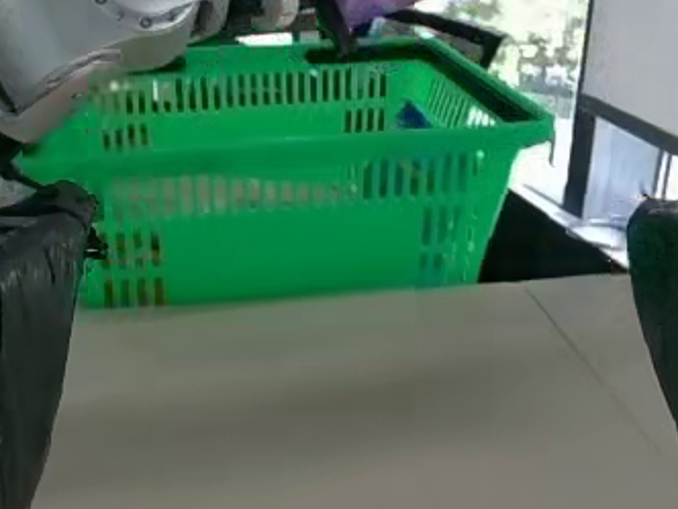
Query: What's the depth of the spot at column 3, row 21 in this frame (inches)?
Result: 13
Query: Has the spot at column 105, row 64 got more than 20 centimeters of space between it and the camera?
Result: Yep
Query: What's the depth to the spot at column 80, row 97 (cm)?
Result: 35
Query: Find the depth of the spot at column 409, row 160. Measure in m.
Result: 0.60
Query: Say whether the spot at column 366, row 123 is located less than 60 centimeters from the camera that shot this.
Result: Nope
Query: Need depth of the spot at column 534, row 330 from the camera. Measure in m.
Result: 0.56
